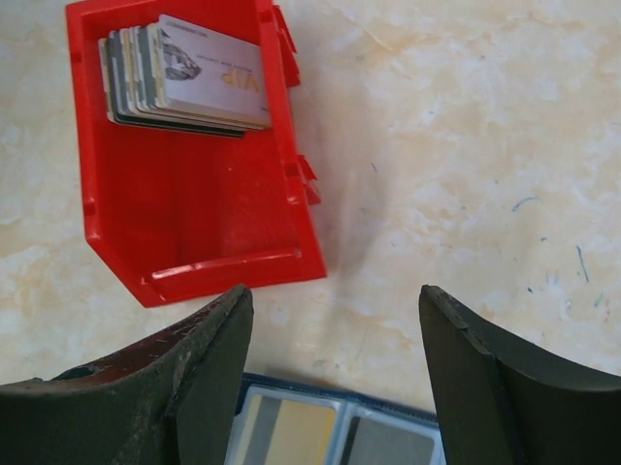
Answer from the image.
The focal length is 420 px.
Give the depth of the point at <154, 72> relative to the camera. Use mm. It's roughly 254 mm from the lens.
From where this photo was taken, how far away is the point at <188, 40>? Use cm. 26.1 cm from the camera.
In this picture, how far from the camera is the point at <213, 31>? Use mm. The depth is 274 mm.
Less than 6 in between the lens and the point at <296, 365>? nope
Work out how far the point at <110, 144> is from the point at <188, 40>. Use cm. Looks like 7.9 cm.
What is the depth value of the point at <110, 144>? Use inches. Estimated at 10.1 in.
